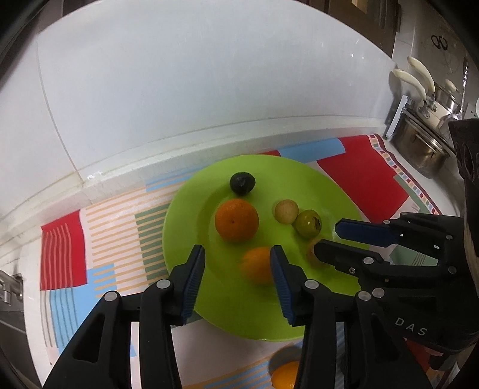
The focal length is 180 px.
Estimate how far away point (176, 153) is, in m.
0.208
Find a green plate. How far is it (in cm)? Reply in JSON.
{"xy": [247, 309], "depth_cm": 13.0}
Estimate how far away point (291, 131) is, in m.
0.259
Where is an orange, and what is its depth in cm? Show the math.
Location: (236, 220)
Edges: (214, 220), (258, 220)
Size in pixels = 258 − 214 = 44 px
Actual size ≈ 4.0 cm
Depth = focal length × actual size / size in pixels = 180 × 4.0 / 44 = 16.4 cm
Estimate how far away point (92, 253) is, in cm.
15.7
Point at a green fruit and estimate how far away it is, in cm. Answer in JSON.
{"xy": [307, 223], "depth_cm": 17.1}
